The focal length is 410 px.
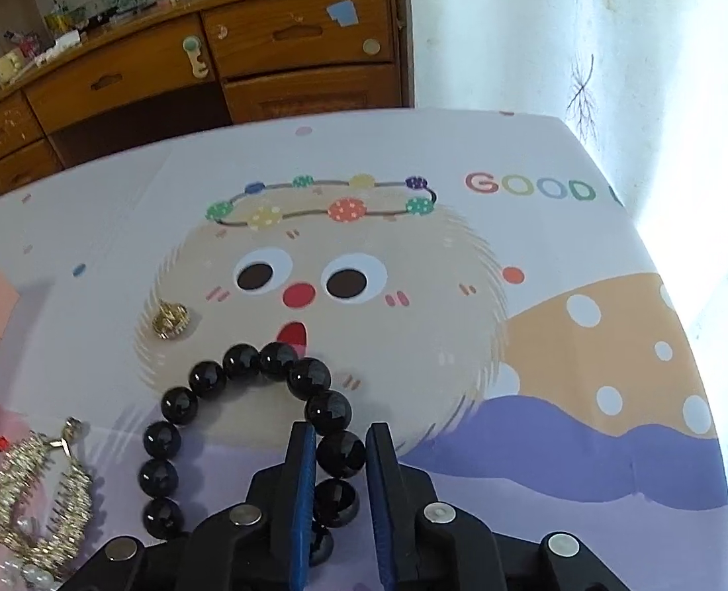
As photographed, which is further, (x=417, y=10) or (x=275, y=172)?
(x=417, y=10)

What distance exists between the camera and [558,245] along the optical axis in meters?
0.194

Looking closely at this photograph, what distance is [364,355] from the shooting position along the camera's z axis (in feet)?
0.534

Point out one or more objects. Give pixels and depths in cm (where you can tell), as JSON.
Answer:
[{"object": "black bead bracelet", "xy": [247, 451]}, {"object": "cartoon-print cloth", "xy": [550, 346], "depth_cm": 15.8}, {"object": "wooden dresser", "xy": [132, 79], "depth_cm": 66.2}, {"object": "white curtain", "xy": [650, 49]}]

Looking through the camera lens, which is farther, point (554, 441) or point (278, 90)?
point (278, 90)

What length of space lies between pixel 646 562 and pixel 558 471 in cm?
5.5

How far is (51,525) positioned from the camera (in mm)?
116

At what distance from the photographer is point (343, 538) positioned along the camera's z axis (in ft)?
0.388

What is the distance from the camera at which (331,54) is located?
662 millimetres

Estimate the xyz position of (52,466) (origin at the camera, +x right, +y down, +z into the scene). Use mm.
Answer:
(-144, 76, 135)

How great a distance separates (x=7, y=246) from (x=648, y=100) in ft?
1.559

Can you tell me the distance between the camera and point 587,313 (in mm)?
167

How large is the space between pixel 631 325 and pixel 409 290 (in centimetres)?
10.8

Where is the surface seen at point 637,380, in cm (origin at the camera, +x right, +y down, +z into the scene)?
(11.9, 3.3, 14.4)

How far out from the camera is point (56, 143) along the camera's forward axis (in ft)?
2.499

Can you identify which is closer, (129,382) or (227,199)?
(129,382)

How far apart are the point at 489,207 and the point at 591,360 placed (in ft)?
0.331

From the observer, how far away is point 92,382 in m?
0.163
